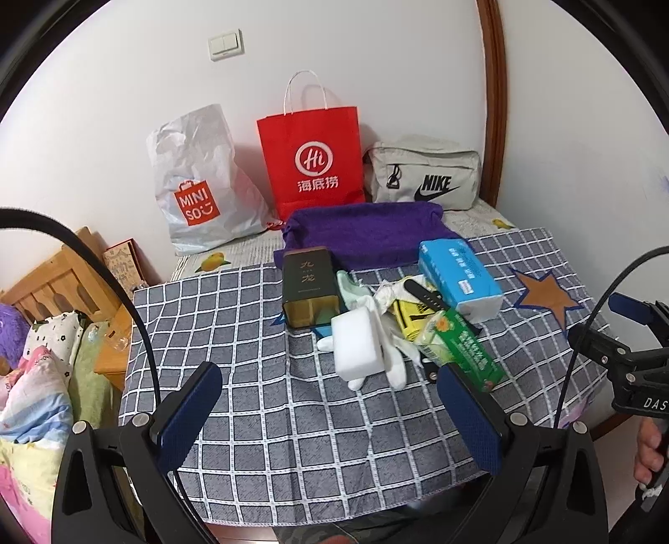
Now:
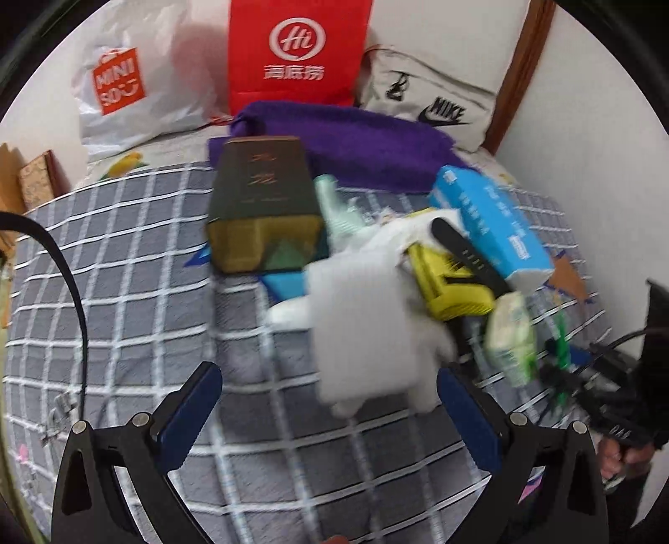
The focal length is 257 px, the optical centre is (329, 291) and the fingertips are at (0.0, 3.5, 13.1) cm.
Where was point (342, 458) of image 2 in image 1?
[353, 411]
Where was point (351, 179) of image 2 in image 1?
[363, 264]
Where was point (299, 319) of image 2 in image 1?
[330, 346]
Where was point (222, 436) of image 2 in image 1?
[292, 399]
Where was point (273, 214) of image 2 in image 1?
[315, 297]
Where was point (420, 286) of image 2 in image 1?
[398, 323]
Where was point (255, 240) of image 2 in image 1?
[308, 310]
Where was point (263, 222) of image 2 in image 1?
[310, 301]
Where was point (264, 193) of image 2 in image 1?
[310, 286]
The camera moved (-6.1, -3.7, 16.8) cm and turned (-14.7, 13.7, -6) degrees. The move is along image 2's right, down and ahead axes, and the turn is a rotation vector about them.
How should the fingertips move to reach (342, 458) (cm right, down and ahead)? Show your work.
Match in image 1: (353, 411)
Lens distortion: large, but it has little effect on this depth
Corrected for the turn = (353, 411) rotated by (14.7, -13.7, 6) degrees = (283, 337)
Disparity in y = 337 - 458 = -121 px
Pixels from centre = 337 - 291 = 46 px
Depth = (focal length * move down - pixels from centre * move ahead) / disparity = (257 * (-3.7) - 46 * 16.8) / (-121) = (-950.9 - 772.8) / (-121) = -1723.7 / (-121) = 14.2 cm
Right of the camera ~ 0.8 cm
Down from the camera ~ 10.9 cm
From the fingertips = (right, down, depth) - fingertips = (0.8, 10.9, 14.2) - (0.0, 3.5, 13.1) = (0.8, 7.4, 1.1) cm
Between the fingers? no
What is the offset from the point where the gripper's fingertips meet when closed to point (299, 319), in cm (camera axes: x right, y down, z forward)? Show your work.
Match in image 1: (330, 346)
Lens distortion: small
Corrected for the turn = (330, 346) rotated by (14.7, -13.7, 6) degrees = (265, 276)
Disparity in y = 276 - 319 = -43 px
Pixels from centre = 276 - 291 = -15 px
Depth = (focal length * move down - pixels from centre * move ahead) / disparity = (257 * (-3.7) - (-15) * 16.8) / (-43) = (-950.9 - (-252)) / (-43) = -698.9 / (-43) = 16.3 cm
Right of the camera = (x - centre x) * depth / focal length = (299 - 329) * 16.3 / 257 = -1.9 cm
Down from the camera = (y - centre y) * depth / focal length = (319 - 291) * 16.3 / 257 = 1.8 cm
From the fingertips = (right, down, depth) - fingertips = (-1.9, 1.8, 16.3) - (0.0, 3.5, 13.1) = (-1.9, -1.7, 3.2) cm
Between the fingers? no
